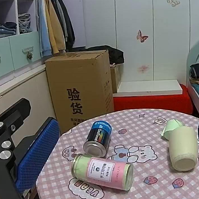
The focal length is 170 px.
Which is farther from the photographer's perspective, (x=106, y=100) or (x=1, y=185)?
(x=106, y=100)

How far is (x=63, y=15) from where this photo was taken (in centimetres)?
155.0

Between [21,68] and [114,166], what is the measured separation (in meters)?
1.095

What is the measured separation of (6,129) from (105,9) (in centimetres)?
182.7

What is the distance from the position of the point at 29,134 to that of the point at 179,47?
1.642 metres

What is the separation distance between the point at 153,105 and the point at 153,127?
3.447ft

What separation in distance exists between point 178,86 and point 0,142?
1734 millimetres

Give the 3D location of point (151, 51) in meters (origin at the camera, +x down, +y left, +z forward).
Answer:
(-0.511, -0.548, 1.744)

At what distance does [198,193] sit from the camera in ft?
1.000

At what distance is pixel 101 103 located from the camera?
52.01 inches

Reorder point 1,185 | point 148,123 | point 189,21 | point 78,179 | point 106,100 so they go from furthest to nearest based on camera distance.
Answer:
point 189,21, point 106,100, point 148,123, point 78,179, point 1,185

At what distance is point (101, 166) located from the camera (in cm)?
36.7

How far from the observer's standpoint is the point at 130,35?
67.79 inches

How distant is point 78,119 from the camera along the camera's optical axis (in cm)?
143.0

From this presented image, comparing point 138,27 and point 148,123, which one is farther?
point 138,27

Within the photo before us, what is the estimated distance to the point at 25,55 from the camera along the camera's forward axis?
1216mm

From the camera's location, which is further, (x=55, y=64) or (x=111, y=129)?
(x=55, y=64)

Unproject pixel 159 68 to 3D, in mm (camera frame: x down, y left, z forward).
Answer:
(-331, -660, 1802)

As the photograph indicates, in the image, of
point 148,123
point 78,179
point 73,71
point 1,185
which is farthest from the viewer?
point 73,71

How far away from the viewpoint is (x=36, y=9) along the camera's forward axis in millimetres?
1280

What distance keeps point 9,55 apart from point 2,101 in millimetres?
344

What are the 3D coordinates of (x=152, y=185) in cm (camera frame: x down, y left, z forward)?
(21.0, -11.5, 36.4)

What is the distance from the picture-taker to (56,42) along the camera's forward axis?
4.693ft
